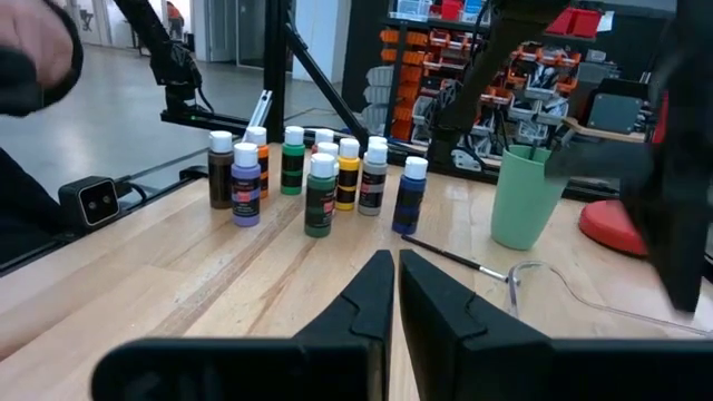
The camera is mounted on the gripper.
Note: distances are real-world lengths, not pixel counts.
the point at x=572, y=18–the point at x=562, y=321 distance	79.3 in.
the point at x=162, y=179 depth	98.0 in.
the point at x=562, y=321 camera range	14.2 in.
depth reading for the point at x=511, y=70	80.9 in.
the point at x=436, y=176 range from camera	27.9 in.
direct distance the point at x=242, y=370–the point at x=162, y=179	110.3 in.
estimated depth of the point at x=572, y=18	72.0 in.
